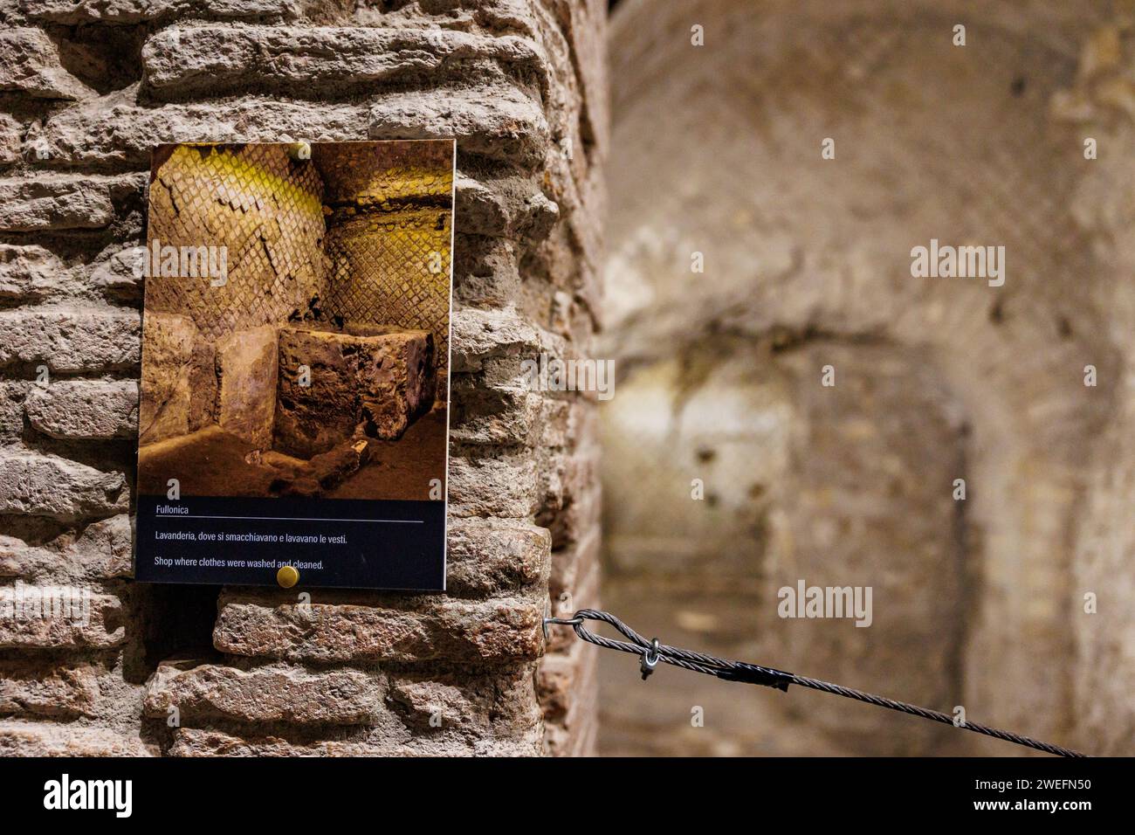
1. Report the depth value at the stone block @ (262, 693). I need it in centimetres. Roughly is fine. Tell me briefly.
The camera is separated from the stone block @ (262, 693) by 62 centimetres.
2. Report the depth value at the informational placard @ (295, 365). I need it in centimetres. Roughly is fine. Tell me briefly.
The camera is separated from the informational placard @ (295, 365) by 63 centimetres.
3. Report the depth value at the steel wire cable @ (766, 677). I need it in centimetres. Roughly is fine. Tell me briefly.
The camera is separated from the steel wire cable @ (766, 677) by 63 centimetres.
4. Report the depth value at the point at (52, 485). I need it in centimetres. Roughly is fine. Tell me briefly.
The camera is separated from the point at (52, 485) by 64 centimetres.
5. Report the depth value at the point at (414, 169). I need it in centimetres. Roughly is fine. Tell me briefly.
The camera is separated from the point at (414, 169) by 63 centimetres.
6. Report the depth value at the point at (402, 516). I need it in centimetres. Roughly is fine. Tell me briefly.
The camera is separated from the point at (402, 516) by 62 centimetres.
